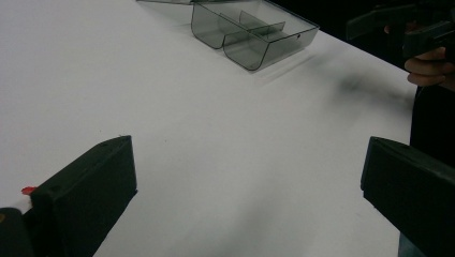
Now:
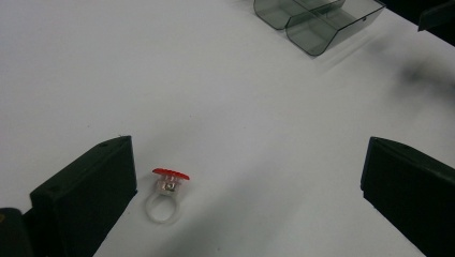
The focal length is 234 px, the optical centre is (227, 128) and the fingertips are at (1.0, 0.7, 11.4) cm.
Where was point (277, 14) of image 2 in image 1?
[217, 36]
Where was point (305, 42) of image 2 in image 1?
[245, 59]
